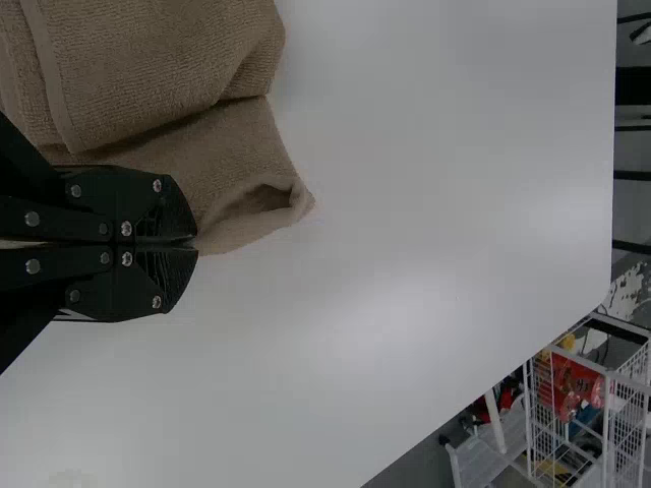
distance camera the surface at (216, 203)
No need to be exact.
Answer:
0.28 metres.
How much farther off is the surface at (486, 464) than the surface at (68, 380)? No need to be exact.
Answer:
1.63 metres.
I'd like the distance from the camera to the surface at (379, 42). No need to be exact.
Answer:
0.38 metres.
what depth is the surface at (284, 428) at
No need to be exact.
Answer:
0.40 metres.
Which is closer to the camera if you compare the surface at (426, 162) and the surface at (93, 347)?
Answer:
The surface at (93, 347).
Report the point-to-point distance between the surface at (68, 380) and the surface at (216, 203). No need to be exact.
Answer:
0.18 metres.
